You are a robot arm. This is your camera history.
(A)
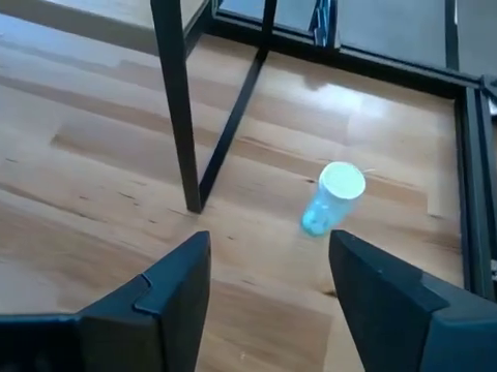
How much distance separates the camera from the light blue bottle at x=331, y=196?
Around 19.8 cm.
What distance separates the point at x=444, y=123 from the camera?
Maybe 32.6 cm.
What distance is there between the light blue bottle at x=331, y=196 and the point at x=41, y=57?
Roughly 30.5 cm.
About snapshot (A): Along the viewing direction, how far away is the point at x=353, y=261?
Estimated at 8.8 cm.
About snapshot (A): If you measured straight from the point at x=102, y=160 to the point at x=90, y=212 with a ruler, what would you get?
That's roughly 4.6 cm.
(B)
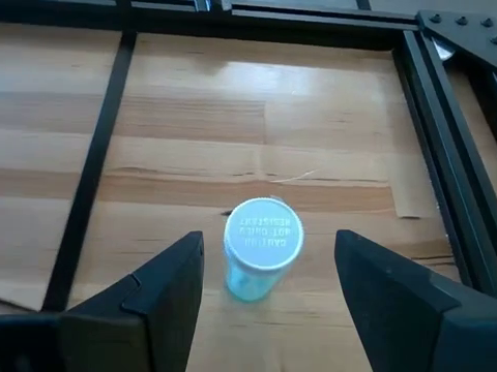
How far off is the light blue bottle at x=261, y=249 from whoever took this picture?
Estimated at 11.0 cm.
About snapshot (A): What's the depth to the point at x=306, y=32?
The depth is 34.8 cm.
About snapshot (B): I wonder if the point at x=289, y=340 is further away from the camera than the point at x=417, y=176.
no
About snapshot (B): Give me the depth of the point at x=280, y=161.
The point at x=280, y=161 sits about 20.5 cm away.
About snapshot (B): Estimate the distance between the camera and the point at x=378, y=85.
24.7 cm.
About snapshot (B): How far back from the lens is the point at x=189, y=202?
About 18.5 cm.
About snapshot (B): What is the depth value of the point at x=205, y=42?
It's about 25.4 cm away.
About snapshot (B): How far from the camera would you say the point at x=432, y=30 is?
About 24.2 cm.
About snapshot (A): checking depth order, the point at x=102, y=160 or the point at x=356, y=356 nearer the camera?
The point at x=356, y=356, by the look of it.
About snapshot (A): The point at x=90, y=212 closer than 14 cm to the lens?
no
